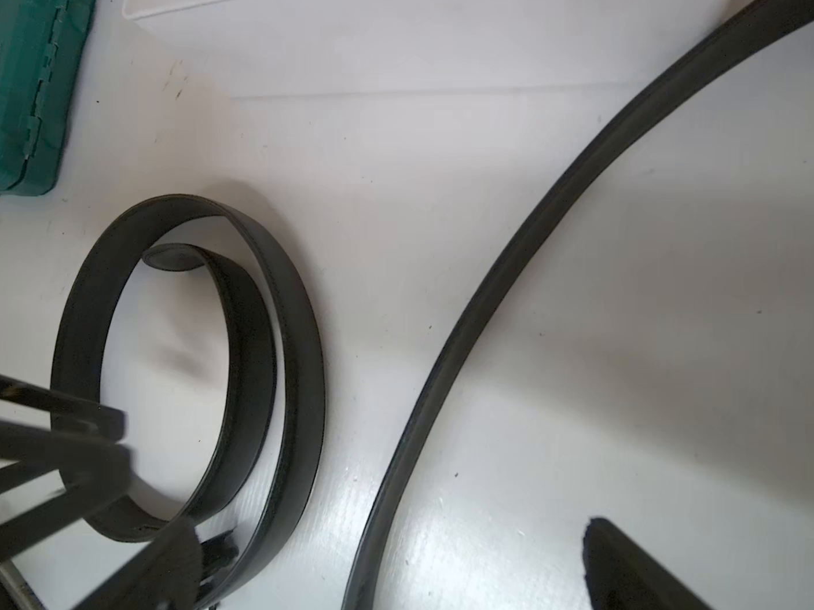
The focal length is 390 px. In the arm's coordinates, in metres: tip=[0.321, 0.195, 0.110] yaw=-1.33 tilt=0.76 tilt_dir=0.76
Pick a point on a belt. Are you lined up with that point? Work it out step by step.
Belt: pixel (743, 39)
Where the gripper would land if lowered vertically: (477, 474)
Offset right in the picture ≈ 0.114 m
Offset up in the picture ≈ 0.161 m
Picture right, in the arm's axes = (cos(yaw), sin(yaw)) = (cos(-1.33), sin(-1.33)) = (0.238, -0.971)
Picture up, in the arm's axes = (-sin(yaw), cos(yaw)) = (0.971, 0.238)
Move = offset right × picture right + offset up × picture up = 0.114 × (0.238, -0.971) + 0.161 × (0.971, 0.238) = (0.183, -0.072) m
Target = tip + move = (0.321, 0.195) + (0.183, -0.072) = (0.504, 0.123) m
Length of the move = √(0.183² + (-0.072)²) = 0.197 m
Lined up (within 0.02 m)? 0.197 ≥ 0.02, so no
